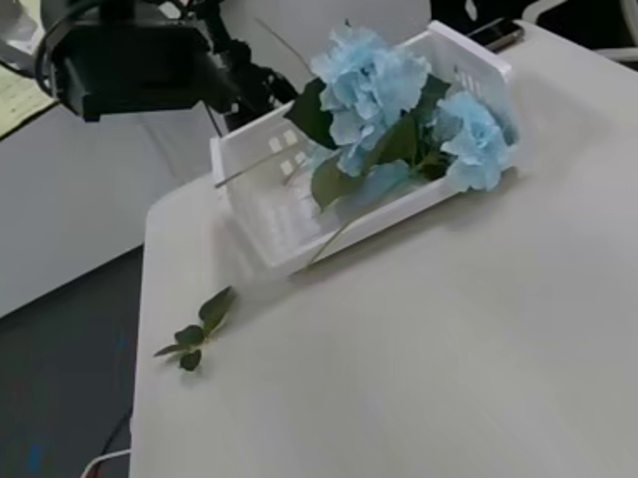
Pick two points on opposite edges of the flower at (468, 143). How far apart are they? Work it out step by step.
Real size ≈ 6.5 cm
Edge pixels: (445, 151), (502, 132)
Size in pixels = sqrt((502 - 445)^2 + (151 - 132)^2) = 60 px
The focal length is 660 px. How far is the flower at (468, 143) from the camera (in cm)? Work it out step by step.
Distance from the camera = focal length * real size / size in pixels = 660 * 6.5 / 60 = 71.5 cm
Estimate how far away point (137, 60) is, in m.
0.47
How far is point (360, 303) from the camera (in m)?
0.72
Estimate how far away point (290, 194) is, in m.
0.97
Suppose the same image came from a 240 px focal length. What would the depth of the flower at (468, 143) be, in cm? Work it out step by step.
Distance from the camera = focal length * real size / size in pixels = 240 * 6.5 / 60 = 26.0 cm
